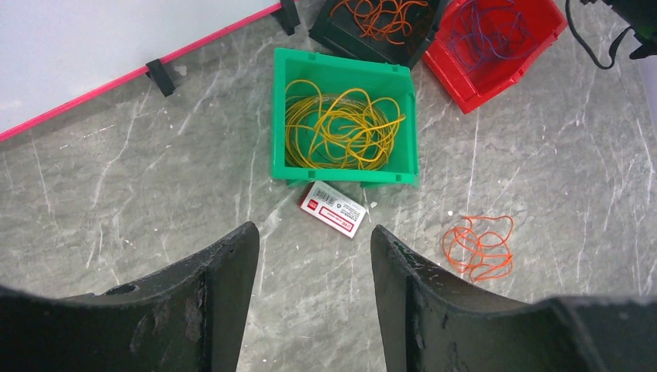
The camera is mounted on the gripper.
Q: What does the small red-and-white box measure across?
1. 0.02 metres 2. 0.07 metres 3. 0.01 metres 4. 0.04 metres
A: 4
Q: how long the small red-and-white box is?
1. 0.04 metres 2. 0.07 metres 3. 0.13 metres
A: 2
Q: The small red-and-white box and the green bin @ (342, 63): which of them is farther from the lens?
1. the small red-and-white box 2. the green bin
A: 1
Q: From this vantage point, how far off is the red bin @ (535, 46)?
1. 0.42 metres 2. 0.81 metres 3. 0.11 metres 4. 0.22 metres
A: 1
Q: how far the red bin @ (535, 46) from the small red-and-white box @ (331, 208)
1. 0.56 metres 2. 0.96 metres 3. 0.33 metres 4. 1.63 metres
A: 3
